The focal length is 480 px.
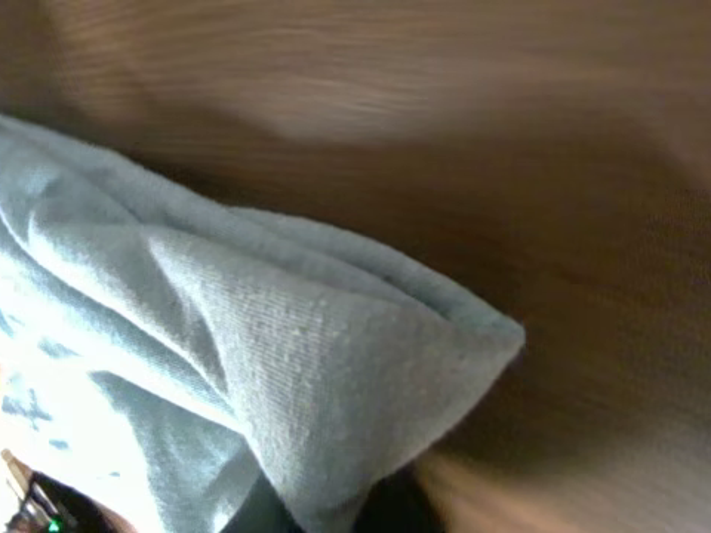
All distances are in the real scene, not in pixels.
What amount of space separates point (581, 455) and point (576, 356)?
0.017m

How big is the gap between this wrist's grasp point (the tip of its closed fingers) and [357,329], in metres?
0.038

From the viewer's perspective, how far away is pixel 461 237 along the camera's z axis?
0.224ft

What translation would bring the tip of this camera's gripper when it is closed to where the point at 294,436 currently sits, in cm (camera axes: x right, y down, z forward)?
(-0.4, -1.0, -2.4)

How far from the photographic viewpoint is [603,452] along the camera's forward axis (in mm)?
68

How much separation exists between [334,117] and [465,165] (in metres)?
0.023

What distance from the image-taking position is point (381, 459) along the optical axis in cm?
7.1

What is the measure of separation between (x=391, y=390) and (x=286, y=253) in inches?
1.16

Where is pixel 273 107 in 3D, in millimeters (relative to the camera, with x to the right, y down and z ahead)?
(-14, -27, 81)

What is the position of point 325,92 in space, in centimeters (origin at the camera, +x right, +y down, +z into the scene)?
(-0.5, -2.6, 7.2)

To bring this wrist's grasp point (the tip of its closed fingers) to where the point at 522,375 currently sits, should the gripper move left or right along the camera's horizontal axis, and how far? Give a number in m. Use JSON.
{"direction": "right", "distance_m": 0.030}

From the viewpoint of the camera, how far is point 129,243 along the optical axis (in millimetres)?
96

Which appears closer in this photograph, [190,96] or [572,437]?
[572,437]

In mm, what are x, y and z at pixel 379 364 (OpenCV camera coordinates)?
(3, 14, 68)

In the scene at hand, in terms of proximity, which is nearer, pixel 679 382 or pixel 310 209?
pixel 679 382

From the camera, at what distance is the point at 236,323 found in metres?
0.077

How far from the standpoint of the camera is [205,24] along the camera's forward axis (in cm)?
8.3

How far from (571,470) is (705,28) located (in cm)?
5.9

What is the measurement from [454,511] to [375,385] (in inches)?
1.73

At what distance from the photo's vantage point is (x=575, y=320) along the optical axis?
62 mm

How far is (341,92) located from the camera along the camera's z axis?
0.070 m

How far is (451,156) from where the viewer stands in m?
0.064

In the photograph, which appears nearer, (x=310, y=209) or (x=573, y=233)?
(x=573, y=233)
